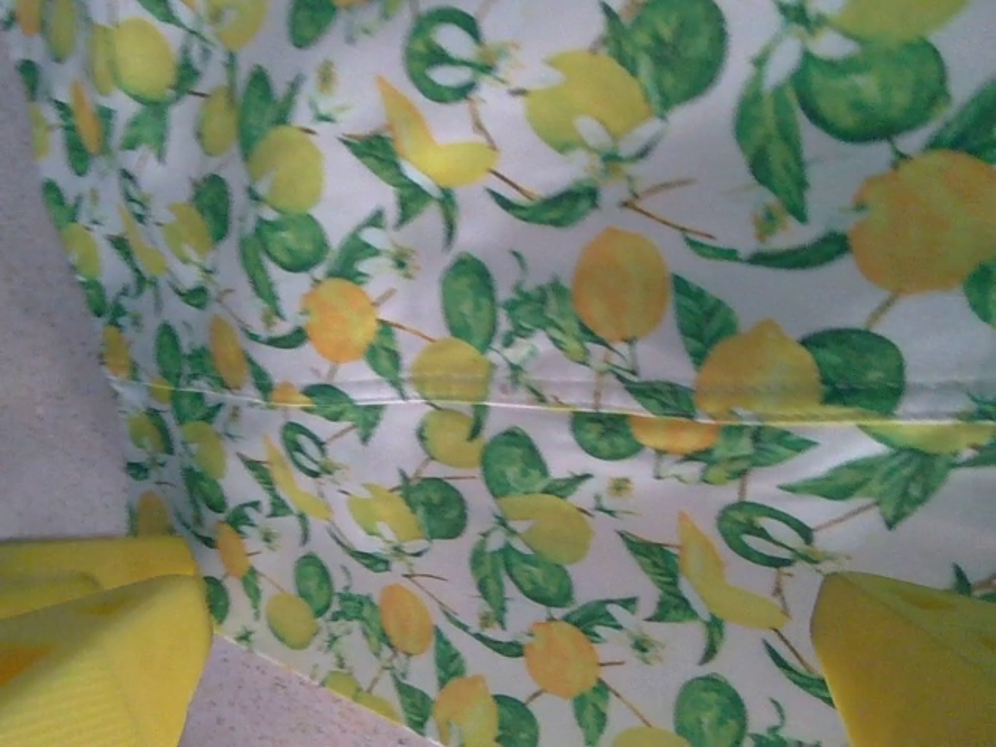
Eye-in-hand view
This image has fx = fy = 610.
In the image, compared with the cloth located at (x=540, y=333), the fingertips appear lower.
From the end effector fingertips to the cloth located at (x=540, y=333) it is 7.3 cm.
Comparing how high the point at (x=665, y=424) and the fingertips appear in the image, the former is higher.
